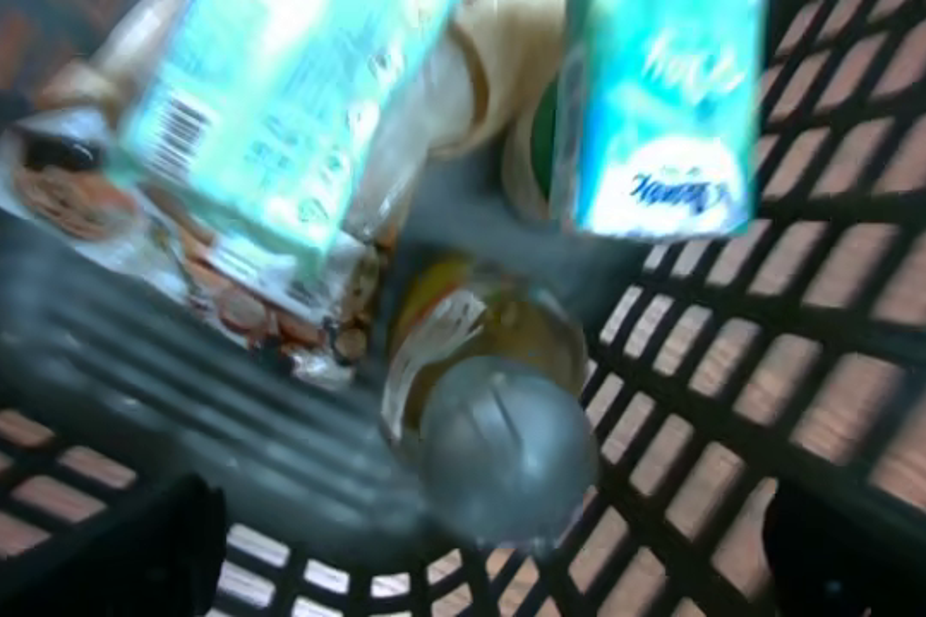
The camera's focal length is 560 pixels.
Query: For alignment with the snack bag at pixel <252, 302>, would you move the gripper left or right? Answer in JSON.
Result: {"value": "left"}
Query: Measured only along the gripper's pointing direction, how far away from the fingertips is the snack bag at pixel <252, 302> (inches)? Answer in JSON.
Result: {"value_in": 6.2}
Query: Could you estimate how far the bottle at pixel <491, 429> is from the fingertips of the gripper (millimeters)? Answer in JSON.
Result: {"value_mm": 15}
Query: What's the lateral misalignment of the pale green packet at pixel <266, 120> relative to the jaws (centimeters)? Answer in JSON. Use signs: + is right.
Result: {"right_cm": -7.9}
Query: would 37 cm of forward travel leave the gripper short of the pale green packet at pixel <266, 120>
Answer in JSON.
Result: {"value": false}
